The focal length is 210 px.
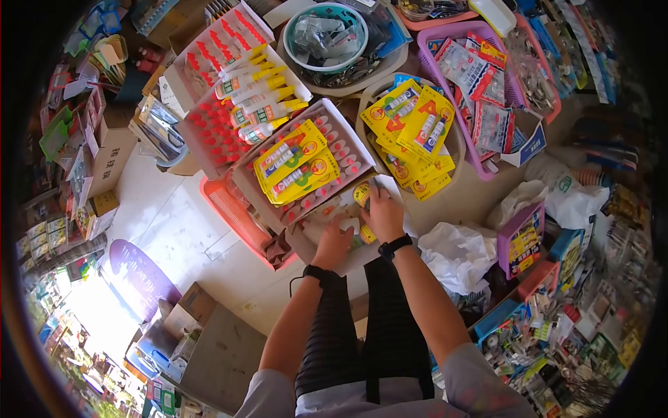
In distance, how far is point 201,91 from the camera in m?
0.40

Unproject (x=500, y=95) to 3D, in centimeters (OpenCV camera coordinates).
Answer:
(45.3, -33.6, 41.3)

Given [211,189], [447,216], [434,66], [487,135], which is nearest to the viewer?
[434,66]

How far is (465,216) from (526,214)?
412mm

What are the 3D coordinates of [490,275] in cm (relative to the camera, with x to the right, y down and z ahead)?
(100.2, 42.3, 115.0)

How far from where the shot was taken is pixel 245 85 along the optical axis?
30.6 centimetres

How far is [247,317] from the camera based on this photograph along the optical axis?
1232mm

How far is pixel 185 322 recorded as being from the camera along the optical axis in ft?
3.13

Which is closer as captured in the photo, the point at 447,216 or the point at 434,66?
the point at 434,66

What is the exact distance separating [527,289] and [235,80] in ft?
4.86

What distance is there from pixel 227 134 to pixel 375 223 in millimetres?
387

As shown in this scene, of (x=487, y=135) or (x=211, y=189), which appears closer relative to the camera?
(x=487, y=135)

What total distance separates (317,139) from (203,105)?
0.943 ft

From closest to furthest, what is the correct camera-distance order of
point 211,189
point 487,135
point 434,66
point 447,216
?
point 434,66 → point 487,135 → point 211,189 → point 447,216

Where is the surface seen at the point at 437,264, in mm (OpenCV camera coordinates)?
(453, 243, 929)

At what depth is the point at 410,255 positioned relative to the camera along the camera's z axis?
0.38 m

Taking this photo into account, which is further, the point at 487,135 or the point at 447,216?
the point at 447,216

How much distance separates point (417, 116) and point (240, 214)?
0.69 metres

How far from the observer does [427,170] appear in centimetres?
47.0

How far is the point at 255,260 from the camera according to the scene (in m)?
1.21

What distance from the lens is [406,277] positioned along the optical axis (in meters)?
0.37

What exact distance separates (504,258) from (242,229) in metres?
1.27

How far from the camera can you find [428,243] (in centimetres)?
105.1
